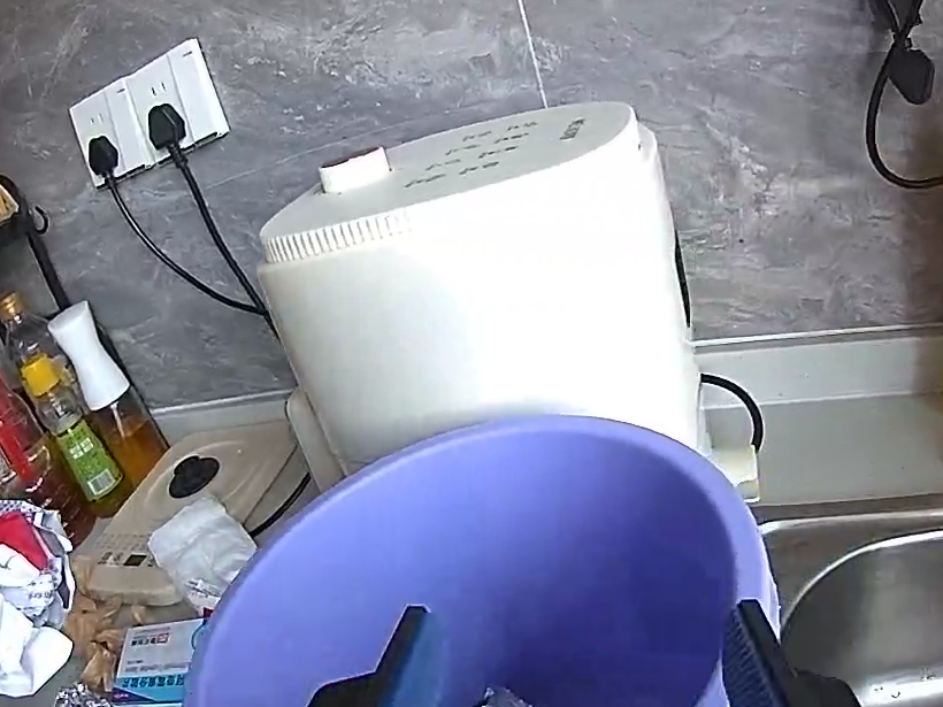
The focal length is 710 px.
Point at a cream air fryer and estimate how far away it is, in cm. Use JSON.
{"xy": [460, 277], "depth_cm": 27.9}
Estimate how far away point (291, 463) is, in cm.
61.7
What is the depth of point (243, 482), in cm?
56.6
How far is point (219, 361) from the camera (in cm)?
63.2
